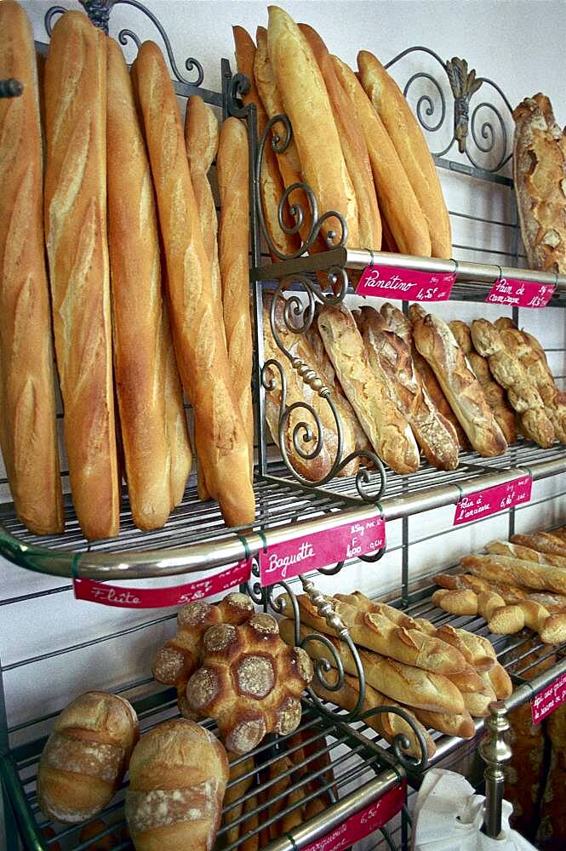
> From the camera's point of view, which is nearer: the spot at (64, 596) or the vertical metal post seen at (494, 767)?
the vertical metal post seen at (494, 767)
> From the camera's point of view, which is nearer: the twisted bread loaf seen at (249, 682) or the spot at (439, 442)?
the twisted bread loaf seen at (249, 682)
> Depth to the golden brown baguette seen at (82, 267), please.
92.2 centimeters
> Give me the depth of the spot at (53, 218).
92.8 centimeters
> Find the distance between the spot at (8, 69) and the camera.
91.4 centimeters
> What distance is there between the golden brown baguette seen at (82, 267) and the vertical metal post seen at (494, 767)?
79.9 centimeters
